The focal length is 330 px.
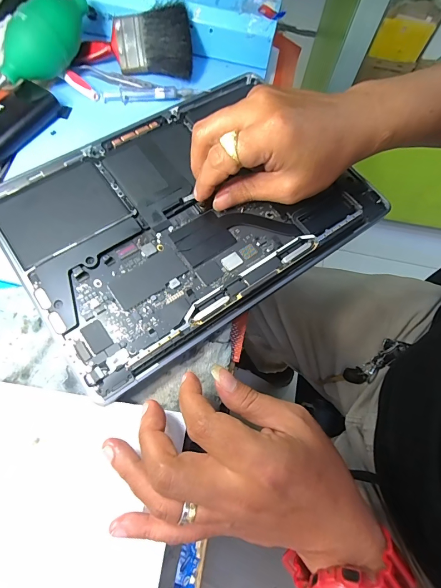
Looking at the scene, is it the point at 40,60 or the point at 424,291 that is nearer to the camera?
the point at 40,60

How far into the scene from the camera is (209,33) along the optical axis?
350 mm

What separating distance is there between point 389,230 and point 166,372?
1.269 metres

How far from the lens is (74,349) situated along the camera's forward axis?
230mm

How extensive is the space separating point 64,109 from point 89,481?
0.337 meters

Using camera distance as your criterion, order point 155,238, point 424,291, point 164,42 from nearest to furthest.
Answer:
point 155,238
point 164,42
point 424,291

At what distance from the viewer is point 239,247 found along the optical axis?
27.4 cm

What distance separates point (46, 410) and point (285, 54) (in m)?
0.457

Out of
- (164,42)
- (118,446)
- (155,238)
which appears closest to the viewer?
(118,446)

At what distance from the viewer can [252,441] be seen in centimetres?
17.9

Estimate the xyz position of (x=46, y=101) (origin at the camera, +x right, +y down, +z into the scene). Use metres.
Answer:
(-0.163, -0.179, 0.312)

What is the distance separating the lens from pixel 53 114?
12.59 inches

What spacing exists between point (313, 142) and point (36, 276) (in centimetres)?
22.6

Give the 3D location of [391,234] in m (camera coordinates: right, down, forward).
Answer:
(0.653, -0.222, 1.271)

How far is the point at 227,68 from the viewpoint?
0.369 meters

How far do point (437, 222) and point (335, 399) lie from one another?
38.57 inches

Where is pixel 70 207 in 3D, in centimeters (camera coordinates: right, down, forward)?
(-12.7, -7.1, 27.5)

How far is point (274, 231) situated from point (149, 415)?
0.178 meters

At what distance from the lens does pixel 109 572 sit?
194 mm

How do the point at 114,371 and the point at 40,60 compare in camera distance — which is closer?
the point at 114,371

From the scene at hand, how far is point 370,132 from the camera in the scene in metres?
0.250

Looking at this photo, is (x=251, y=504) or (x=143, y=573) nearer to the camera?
(x=251, y=504)

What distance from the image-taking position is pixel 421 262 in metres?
1.258
